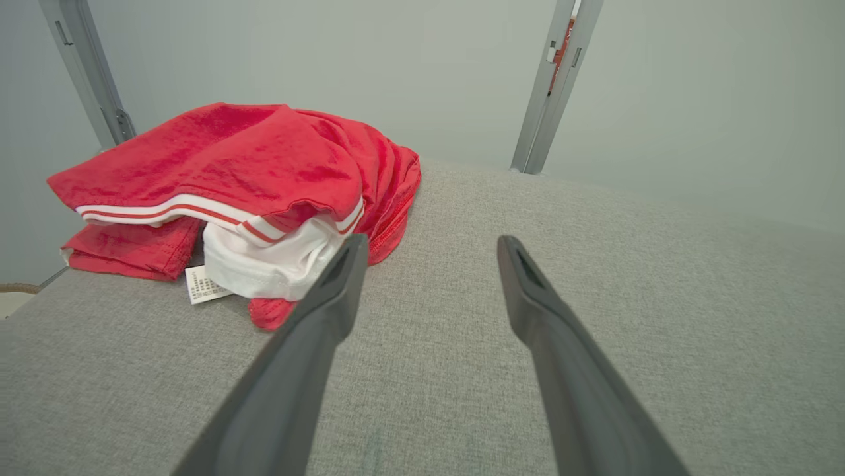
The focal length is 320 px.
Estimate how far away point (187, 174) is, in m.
0.240
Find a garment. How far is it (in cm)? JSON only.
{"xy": [251, 172], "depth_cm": 22.6}
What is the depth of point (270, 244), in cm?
20.5
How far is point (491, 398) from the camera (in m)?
0.184
